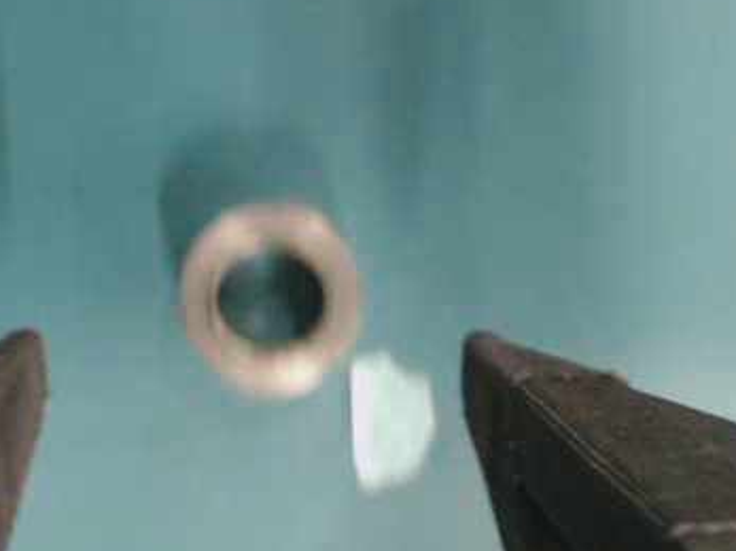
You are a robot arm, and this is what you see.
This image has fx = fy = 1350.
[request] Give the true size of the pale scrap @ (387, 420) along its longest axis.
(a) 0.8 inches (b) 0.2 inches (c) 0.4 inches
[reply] a
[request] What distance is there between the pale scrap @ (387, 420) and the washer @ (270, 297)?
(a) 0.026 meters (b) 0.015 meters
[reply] a
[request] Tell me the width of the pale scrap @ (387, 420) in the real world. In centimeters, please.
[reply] 1.2 centimeters
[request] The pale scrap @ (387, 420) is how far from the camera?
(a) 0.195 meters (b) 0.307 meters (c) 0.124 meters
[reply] a
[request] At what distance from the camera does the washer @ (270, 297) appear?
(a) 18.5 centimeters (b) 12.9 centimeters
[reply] a
